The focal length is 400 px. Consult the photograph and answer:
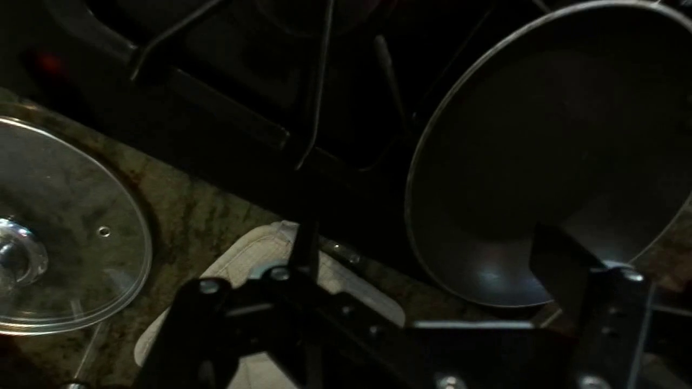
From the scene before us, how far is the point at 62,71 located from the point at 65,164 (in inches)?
2.62

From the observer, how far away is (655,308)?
0.357ft

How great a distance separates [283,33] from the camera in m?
0.238

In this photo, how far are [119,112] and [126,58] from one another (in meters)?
0.056

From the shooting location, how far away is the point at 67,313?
34.3 centimetres

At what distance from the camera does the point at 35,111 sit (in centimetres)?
26.3

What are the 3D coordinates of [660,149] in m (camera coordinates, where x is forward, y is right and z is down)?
(0.271, 0.212, -0.031)

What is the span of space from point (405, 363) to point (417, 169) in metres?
0.157

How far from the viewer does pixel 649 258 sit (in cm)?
41.2

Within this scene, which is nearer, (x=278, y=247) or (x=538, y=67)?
(x=538, y=67)

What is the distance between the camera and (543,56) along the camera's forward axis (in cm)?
23.6

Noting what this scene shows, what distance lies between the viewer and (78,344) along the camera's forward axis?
0.366 meters

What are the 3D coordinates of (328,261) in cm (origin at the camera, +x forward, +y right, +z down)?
(35.9, -2.0, 5.9)

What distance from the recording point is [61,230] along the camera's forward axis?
307mm

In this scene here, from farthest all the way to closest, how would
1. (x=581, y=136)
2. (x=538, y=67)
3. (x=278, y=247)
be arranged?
(x=278, y=247), (x=581, y=136), (x=538, y=67)

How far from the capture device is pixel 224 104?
0.251m

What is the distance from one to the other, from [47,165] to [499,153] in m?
0.315

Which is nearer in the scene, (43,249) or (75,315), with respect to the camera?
(43,249)

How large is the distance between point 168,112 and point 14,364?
0.295 m

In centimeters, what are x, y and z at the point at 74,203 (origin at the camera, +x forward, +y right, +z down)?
(29.8, -20.7, 0.6)

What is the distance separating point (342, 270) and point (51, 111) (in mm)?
252

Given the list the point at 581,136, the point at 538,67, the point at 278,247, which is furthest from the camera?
the point at 278,247
